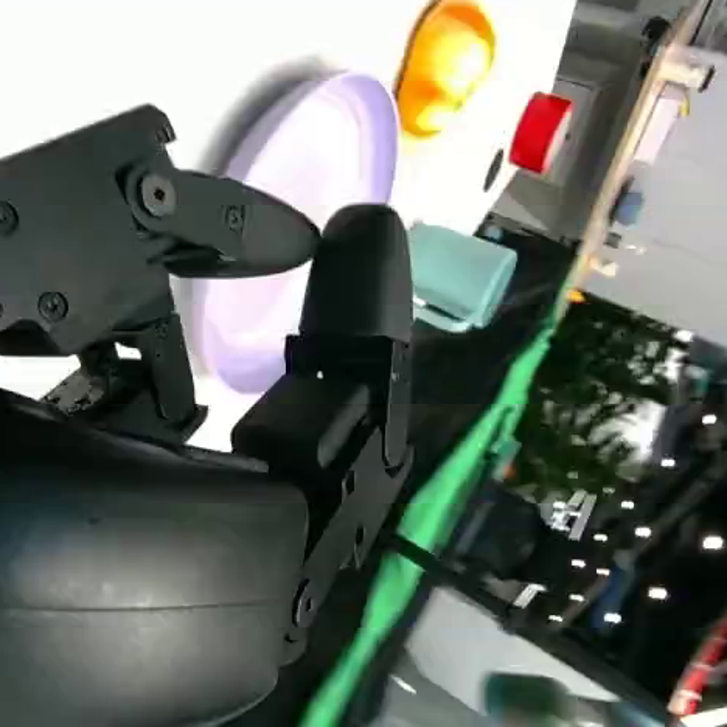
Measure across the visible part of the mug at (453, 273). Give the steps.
Real size ≈ 9.0 cm
Opposite edges: (437, 328), (465, 235)
Size in the image = sqrt((465 - 437)^2 + (328 - 235)^2) = 97 px
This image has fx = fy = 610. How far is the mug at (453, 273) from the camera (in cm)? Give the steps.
Depth = focal length * real size / size in the image = 610 * 9.0 / 97 = 56.6 cm
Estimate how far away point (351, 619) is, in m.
0.890
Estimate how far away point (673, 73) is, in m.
1.812
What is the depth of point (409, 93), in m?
0.417
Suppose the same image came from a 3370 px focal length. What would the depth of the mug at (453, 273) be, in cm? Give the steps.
Depth = focal length * real size / size in the image = 3370 * 9.0 / 97 = 312.7 cm
